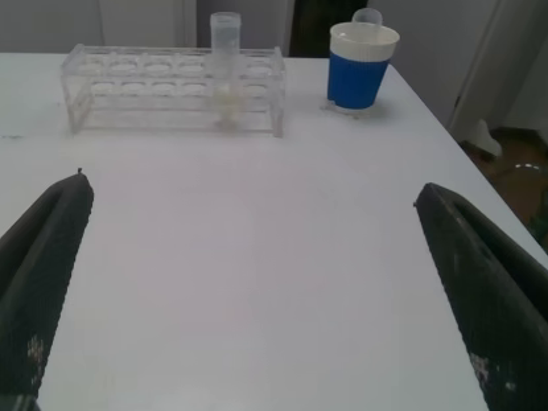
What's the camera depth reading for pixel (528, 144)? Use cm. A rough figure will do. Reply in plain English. Its depth is about 196 centimetres.
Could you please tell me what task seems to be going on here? Possibly handling tubes and a rack
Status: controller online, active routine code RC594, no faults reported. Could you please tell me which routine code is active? RC594
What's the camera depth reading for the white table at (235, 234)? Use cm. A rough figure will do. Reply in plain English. Somewhere near 36 centimetres.
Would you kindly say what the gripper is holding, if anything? Nothing; it's empty
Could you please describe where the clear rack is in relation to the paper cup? The clear rack is to the left of the paper cup, on the same white table.
